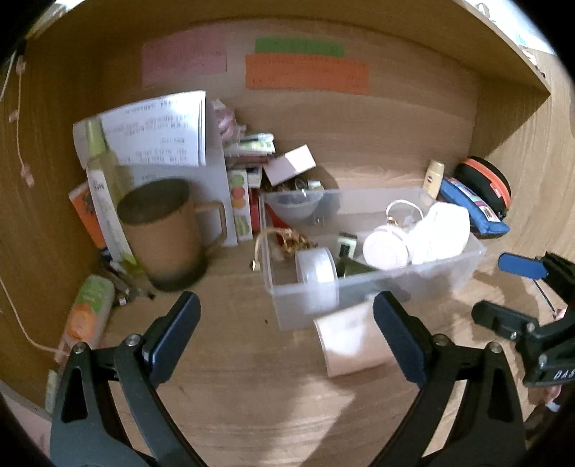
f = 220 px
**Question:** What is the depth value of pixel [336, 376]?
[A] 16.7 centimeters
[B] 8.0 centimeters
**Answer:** [A]

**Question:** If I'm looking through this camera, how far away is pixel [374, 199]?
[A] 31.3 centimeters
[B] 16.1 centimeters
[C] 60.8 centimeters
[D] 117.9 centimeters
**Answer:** [A]

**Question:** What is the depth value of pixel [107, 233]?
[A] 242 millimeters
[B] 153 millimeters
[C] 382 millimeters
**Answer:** [A]

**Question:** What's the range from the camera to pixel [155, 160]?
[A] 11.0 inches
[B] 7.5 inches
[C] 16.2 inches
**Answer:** [B]

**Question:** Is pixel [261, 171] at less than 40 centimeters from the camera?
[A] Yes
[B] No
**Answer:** [A]

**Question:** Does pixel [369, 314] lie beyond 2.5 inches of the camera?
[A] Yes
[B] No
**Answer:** [A]

